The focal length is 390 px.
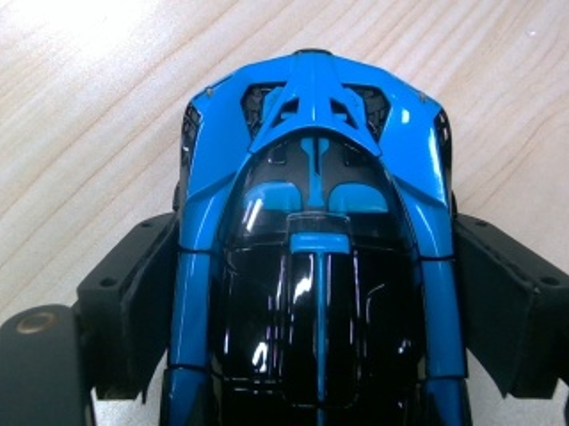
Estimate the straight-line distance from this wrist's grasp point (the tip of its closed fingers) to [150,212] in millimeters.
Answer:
47

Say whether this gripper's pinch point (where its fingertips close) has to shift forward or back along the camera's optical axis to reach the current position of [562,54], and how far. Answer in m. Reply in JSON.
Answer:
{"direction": "forward", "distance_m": 0.019}

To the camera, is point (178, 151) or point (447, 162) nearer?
point (447, 162)

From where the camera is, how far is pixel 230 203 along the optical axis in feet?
0.266

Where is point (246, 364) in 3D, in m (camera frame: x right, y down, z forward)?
(-0.007, 0.027, 0.068)

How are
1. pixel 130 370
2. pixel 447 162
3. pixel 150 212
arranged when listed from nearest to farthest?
1. pixel 130 370
2. pixel 447 162
3. pixel 150 212

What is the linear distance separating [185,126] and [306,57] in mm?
33

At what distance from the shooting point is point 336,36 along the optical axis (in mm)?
134

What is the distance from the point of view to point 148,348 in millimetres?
71

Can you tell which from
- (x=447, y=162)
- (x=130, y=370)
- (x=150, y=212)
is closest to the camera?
(x=130, y=370)

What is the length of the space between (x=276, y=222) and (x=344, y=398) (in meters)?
0.034

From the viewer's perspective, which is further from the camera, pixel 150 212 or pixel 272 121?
pixel 150 212

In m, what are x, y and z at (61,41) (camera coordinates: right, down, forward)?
(-0.078, -0.060, 0.132)

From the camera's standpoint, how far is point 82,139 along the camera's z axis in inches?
4.77

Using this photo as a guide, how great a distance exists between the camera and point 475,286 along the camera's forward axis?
7.7 cm

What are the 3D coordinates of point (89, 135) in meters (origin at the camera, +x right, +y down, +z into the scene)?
(-0.063, -0.025, 0.121)

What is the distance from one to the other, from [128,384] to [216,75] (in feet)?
0.324

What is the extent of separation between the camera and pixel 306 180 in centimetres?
8.1

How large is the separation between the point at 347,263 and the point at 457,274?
2.6 centimetres

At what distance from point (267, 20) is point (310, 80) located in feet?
0.202

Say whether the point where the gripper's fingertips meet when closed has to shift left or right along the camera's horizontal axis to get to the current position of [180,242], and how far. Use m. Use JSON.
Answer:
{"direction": "left", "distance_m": 0.028}

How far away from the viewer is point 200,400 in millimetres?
69

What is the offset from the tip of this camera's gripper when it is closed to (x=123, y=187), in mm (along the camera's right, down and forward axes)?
(-55, -15, 3)

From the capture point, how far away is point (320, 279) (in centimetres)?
7.0

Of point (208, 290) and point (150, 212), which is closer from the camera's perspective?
point (208, 290)

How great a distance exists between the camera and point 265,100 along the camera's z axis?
3.48 inches
